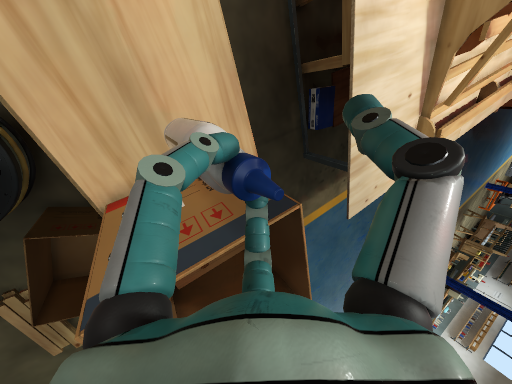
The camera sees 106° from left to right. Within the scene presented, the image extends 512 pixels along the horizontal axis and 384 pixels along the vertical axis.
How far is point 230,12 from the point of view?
1057 millimetres

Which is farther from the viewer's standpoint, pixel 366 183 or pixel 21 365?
pixel 21 365

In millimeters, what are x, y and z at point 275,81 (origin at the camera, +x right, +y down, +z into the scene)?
(135, -764, 1337)

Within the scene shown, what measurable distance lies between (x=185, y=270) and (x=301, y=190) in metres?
1.741

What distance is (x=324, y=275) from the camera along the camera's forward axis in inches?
111.37

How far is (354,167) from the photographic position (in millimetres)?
904

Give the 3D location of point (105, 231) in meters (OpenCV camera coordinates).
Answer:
(-0.269, 0.070, 0.345)

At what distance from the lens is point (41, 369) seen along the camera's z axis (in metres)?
1.238

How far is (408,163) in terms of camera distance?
0.064 meters

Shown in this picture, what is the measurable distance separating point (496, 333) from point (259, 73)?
34.952ft

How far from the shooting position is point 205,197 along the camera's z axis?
0.372m

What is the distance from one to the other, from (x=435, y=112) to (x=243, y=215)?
1.293 metres

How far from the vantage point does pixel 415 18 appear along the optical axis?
0.746 meters

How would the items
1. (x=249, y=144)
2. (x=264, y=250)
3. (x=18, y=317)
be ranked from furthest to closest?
(x=18, y=317), (x=249, y=144), (x=264, y=250)

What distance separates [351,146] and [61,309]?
158.5 cm

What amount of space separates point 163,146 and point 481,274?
12.185m

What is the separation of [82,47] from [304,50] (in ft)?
4.672

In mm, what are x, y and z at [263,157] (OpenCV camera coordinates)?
(59, -271, 1517)

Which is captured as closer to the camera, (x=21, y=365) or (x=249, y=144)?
(x=249, y=144)

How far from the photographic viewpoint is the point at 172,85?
422 mm

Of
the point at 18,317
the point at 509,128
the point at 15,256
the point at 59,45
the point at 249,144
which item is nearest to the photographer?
the point at 59,45

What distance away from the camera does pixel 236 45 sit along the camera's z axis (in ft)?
3.711
